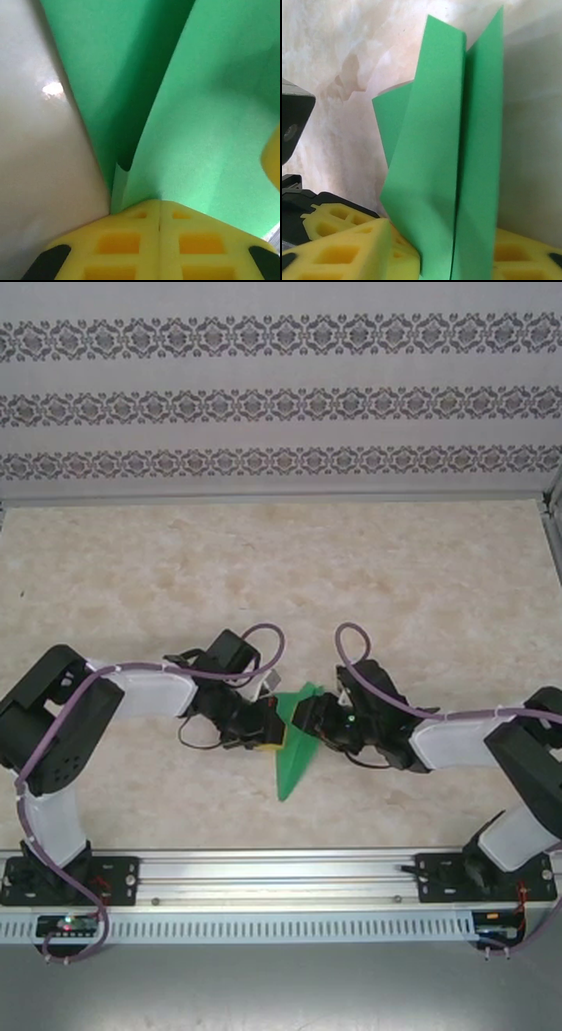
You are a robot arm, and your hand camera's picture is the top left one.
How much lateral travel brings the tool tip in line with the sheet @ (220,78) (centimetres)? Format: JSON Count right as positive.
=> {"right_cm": 1.7}
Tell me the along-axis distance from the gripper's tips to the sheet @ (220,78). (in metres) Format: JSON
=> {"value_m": 0.008}
